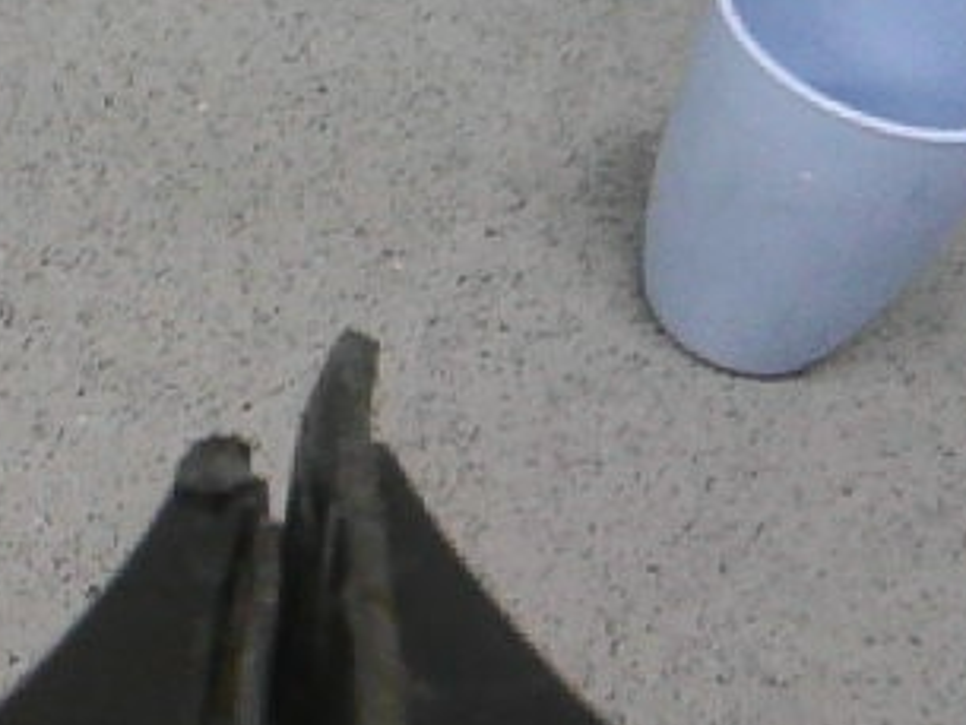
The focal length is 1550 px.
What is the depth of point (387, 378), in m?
0.398
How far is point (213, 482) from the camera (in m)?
0.112
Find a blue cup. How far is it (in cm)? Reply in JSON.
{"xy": [869, 77], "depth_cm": 40.4}
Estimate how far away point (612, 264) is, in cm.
43.6
